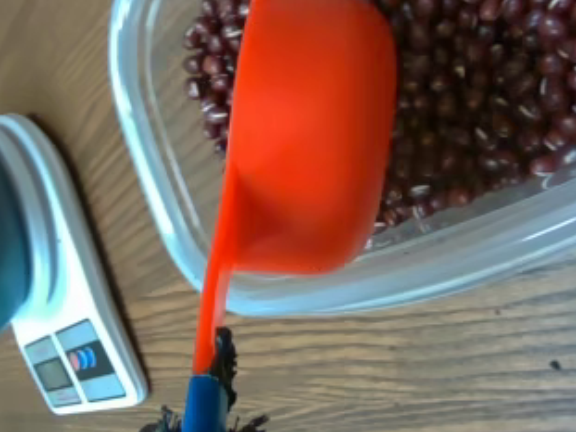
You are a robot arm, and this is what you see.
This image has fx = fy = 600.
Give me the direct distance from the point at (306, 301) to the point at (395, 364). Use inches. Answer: roughly 3.7 in
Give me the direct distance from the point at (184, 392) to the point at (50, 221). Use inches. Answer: roughly 5.4 in
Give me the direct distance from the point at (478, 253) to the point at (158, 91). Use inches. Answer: roughly 4.7 in
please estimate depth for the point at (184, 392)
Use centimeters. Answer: roughly 34.4 cm
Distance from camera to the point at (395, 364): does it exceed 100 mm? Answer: yes
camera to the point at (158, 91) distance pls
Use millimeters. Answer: roughly 197 mm
